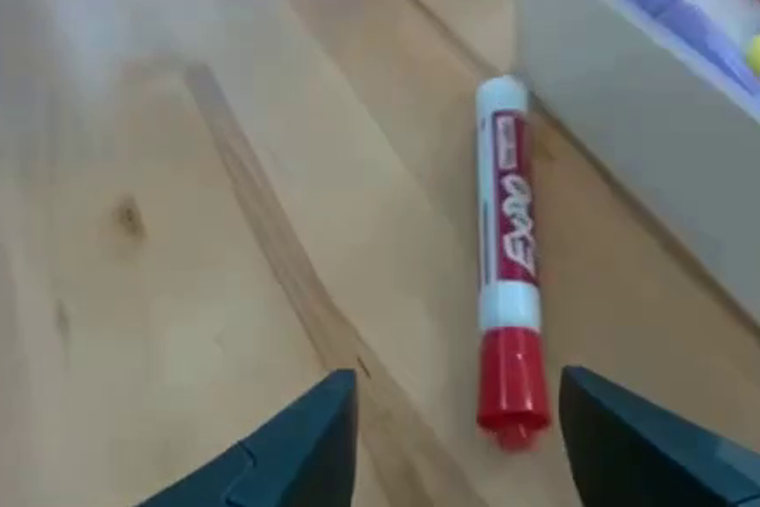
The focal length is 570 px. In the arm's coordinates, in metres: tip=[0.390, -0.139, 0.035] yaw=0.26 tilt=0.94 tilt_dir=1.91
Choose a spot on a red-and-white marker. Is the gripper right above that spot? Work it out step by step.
Red-and-white marker: at (514, 415)
Spot straight below the gripper: (475, 465)
Offset right in the picture ≈ 0.010 m
Offset up in the picture ≈ 0.007 m
Picture right, in the arm's axes = (cos(yaw), sin(yaw)) = (cos(0.26), sin(0.26)) = (0.966, 0.257)
Picture up, in the arm's axes = (-sin(yaw), cos(yaw)) = (-0.257, 0.966)
Move = offset right × picture right + offset up × picture up = 0.010 × (0.966, 0.257) + 0.007 × (-0.257, 0.966) = (0.008, 0.009) m
New position = tip + move = (0.390, -0.139) + (0.008, 0.009) = (0.398, -0.130) m
Distance to move = √(0.008² + 0.009²) = 0.012 m
Lined up (within 0.02 m)? 0.012 < 0.02, so yes
